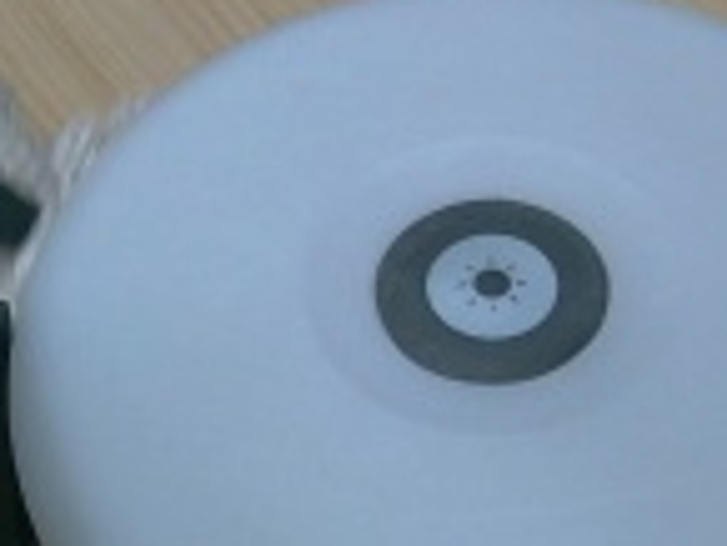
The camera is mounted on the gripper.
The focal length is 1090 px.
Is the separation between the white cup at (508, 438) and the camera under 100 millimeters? Yes.
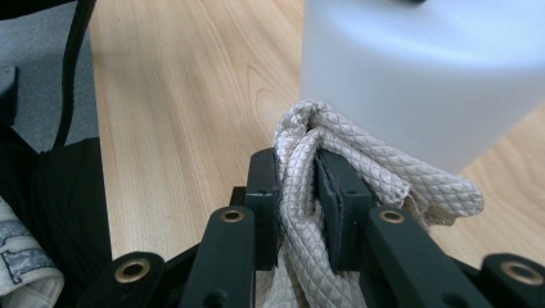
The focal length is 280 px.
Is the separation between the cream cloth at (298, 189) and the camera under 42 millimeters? No.
